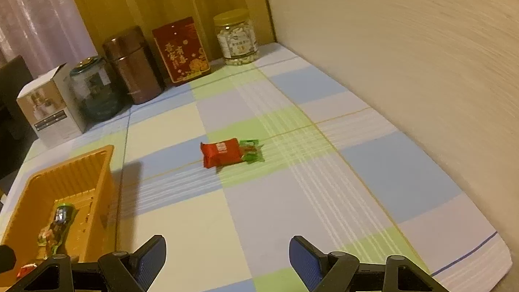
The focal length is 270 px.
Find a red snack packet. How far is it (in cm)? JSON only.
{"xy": [225, 152], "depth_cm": 40.1}
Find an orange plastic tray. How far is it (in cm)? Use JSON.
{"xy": [82, 182], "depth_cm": 45.9}
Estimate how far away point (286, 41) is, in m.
0.694
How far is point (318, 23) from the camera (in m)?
0.485
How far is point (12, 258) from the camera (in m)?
0.154
